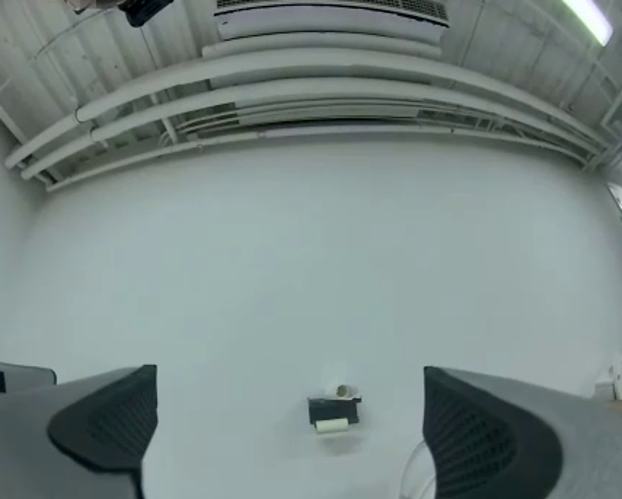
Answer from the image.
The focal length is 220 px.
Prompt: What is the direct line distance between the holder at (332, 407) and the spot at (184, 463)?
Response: Around 61.0 cm, point to point.

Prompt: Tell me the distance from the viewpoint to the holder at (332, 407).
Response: The depth is 58.5 cm.

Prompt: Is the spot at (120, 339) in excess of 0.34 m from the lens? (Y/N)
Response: Y

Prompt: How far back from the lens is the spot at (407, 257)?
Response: Somewhere near 98.2 cm.

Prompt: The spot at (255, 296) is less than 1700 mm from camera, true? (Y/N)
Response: Y

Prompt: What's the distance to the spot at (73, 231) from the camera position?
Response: Maybe 98.3 cm.

